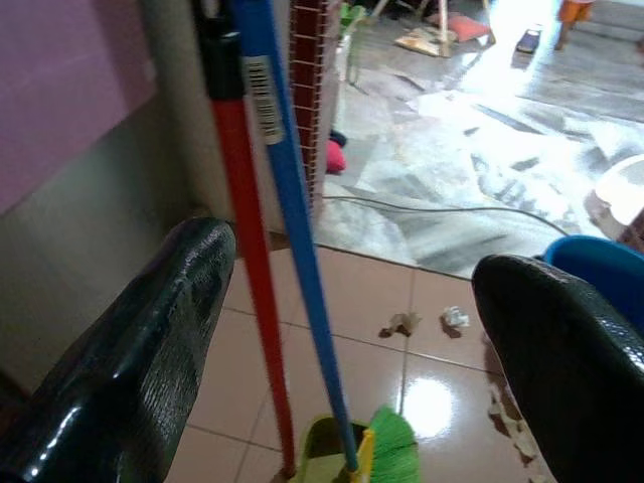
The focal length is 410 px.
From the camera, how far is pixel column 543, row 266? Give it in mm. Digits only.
85
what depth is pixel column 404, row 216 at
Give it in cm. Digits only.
130.8
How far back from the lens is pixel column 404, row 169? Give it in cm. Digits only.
148.5
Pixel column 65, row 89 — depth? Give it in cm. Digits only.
62.4
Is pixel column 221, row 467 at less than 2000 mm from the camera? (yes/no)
yes
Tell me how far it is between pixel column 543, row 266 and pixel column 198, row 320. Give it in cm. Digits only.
7.1
